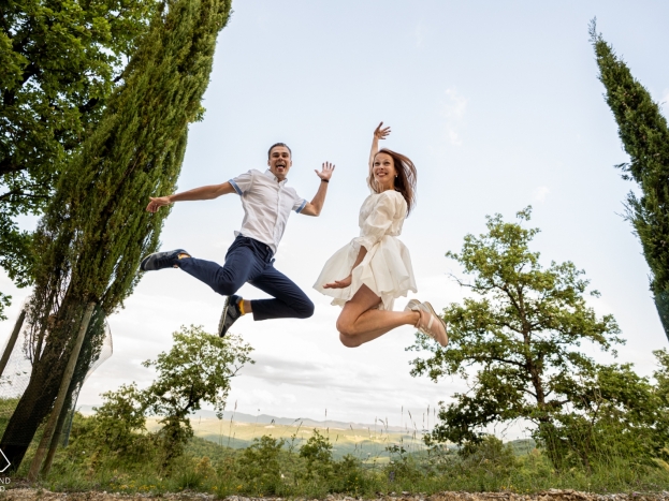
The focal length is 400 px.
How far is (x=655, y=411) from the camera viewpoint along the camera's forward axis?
8642mm

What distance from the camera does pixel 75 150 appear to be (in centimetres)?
787

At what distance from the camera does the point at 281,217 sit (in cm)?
337

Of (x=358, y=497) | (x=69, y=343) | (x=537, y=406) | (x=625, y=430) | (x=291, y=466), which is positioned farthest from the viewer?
(x=537, y=406)

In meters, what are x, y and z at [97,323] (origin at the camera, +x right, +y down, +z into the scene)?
(-2.70, 0.83, 4.55)

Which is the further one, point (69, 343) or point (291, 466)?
point (291, 466)

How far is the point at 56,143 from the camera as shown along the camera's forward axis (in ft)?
24.4

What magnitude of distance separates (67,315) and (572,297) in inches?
418

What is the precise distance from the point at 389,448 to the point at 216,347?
7430 mm

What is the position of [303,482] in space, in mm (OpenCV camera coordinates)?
(-350, 2616, 4497)

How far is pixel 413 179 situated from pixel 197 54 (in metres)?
4.74

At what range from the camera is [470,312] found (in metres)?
10.0

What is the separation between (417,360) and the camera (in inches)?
401

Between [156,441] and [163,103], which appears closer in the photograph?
[163,103]

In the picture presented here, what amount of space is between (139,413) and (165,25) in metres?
9.59

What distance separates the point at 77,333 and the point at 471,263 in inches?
364

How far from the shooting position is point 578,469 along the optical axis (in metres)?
5.31

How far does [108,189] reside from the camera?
503 centimetres

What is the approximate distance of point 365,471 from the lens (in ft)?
15.5

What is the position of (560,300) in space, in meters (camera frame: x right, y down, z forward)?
(5.75, 1.29, 10.14)

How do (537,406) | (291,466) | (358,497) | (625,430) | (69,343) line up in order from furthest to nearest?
1. (537,406)
2. (625,430)
3. (291,466)
4. (69,343)
5. (358,497)

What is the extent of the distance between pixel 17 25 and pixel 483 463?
1023 cm
